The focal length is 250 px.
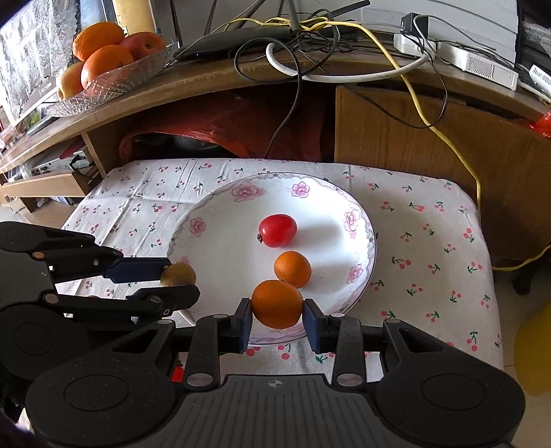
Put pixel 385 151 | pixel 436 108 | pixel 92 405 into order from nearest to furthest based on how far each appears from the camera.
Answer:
pixel 92 405 < pixel 436 108 < pixel 385 151

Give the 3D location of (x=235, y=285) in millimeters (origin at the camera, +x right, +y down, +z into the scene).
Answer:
(-36, 37, 219)

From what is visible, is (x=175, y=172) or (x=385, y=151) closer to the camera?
(x=385, y=151)

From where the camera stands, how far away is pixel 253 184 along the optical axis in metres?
0.271

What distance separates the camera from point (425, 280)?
0.199 metres

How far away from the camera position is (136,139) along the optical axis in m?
0.378

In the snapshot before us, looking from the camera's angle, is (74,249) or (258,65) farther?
(258,65)

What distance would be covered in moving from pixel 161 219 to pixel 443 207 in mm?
333

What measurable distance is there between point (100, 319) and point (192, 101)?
413mm

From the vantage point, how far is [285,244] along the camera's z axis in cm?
23.2

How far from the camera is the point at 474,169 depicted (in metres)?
0.241

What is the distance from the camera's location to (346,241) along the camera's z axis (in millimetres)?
222

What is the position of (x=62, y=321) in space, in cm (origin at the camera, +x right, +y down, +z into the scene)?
(-9.1, 3.3, 7.6)

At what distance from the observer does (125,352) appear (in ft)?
0.215

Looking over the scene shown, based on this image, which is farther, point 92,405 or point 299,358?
point 299,358

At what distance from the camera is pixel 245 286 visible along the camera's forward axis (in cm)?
21.7

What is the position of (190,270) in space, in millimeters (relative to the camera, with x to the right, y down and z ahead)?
(-63, 20, 180)

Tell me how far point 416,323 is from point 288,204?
171 millimetres

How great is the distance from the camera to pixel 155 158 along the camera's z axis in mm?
407

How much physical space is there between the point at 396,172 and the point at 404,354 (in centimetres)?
27.1

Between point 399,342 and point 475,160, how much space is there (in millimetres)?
298

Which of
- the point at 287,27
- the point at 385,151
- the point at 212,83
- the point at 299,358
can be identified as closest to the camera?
the point at 299,358

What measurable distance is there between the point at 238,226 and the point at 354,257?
0.121m
